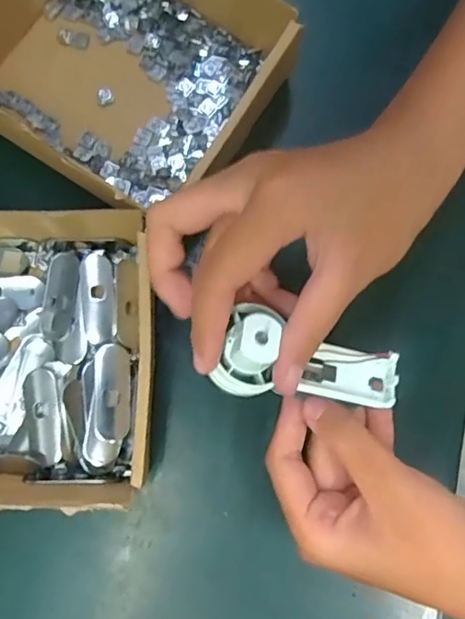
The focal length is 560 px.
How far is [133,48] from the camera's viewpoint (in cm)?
34.5

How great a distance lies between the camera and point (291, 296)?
0.269 m

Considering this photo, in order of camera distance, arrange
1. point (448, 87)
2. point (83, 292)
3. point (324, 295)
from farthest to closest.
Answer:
point (83, 292) > point (448, 87) > point (324, 295)

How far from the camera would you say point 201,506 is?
1.009 feet

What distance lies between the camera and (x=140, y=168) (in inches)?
12.98

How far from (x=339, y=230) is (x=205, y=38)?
0.191 meters

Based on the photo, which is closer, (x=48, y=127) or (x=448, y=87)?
(x=448, y=87)

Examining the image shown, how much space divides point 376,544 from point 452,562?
0.102 ft

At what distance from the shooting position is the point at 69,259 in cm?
31.7

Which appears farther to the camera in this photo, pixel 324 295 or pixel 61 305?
pixel 61 305

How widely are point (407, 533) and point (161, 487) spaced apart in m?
0.131

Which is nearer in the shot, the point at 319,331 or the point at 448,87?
the point at 319,331

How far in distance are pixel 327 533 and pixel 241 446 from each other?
0.079 m

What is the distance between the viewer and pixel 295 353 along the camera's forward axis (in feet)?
0.765

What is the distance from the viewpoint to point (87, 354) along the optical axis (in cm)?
31.0

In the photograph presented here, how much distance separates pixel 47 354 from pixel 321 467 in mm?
160

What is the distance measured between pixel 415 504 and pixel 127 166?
0.239 m

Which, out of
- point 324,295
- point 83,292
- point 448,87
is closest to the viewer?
point 324,295

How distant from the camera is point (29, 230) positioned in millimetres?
298

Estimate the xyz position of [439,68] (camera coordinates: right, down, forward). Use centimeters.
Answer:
(10.8, -12.6, 28.8)

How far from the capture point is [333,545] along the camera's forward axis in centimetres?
24.7

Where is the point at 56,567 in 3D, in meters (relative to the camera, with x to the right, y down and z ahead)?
(-0.095, 0.140, 0.303)

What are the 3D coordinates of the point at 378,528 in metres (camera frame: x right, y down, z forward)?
(0.063, 0.094, 0.244)
